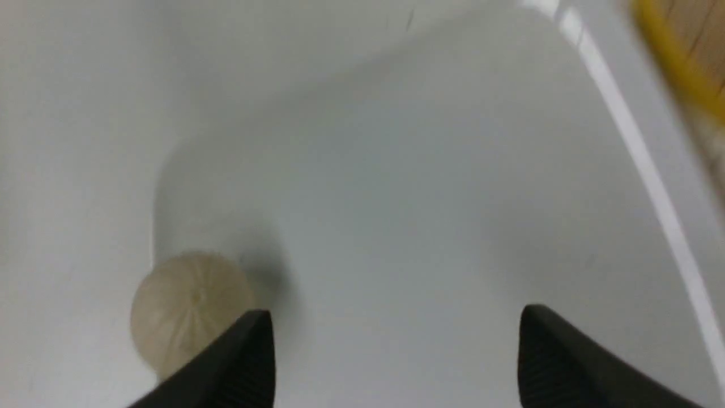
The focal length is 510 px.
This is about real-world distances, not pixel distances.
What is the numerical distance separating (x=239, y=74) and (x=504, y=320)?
0.222 meters

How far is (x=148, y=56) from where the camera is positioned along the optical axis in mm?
363

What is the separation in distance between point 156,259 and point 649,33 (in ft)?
0.925

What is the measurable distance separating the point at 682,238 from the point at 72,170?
0.354 metres

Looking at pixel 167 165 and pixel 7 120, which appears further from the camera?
pixel 7 120

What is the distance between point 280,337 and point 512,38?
198 millimetres

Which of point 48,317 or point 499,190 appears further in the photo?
point 48,317

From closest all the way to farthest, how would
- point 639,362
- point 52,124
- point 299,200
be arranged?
point 639,362 → point 299,200 → point 52,124

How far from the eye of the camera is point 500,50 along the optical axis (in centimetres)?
27.5

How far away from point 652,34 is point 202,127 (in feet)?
0.830

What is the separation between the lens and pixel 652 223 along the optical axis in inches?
8.79

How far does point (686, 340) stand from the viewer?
8.08 inches

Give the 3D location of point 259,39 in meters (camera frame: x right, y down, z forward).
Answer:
(-0.074, -0.113, 0.335)

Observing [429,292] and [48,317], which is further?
[48,317]

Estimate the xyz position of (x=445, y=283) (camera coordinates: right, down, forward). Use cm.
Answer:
(3.4, 3.3, 24.3)

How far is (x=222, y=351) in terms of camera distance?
9.5 cm

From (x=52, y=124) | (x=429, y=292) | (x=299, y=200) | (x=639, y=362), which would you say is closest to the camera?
(x=639, y=362)

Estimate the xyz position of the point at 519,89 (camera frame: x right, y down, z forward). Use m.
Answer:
(0.075, -0.063, 0.264)

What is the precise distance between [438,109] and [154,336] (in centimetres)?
17.7

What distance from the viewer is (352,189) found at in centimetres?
27.6

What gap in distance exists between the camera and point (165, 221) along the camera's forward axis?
0.304 metres

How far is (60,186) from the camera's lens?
0.341 metres

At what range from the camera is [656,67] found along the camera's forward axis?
0.785 ft
